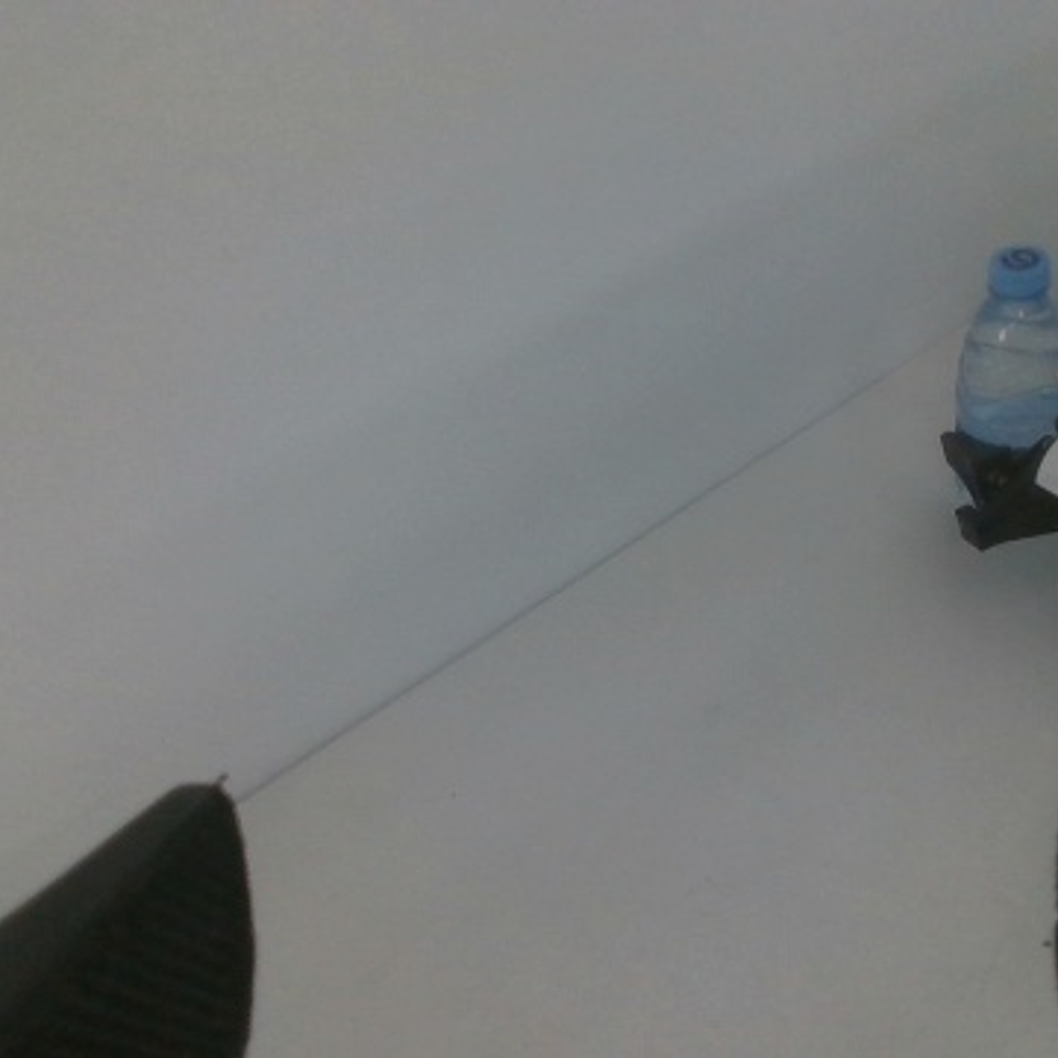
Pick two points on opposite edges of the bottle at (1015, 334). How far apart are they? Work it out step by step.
True span ≈ 11.2 cm
Opposite edges: (1009, 448), (1020, 246)
Span in the image = sqrt((1020 - 1009)^2 + (448 - 246)^2) = 202 px
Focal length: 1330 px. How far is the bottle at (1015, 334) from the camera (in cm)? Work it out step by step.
Depth = focal length * true span / span in the image = 1330 * 11.2 / 202 = 73.7 cm
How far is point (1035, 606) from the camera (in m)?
0.747
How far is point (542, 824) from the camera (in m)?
0.684
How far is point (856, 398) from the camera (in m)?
0.909
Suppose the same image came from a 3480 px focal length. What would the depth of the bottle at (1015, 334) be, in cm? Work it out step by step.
Depth = focal length * true span / span in the image = 3480 * 11.2 / 202 = 193.0 cm
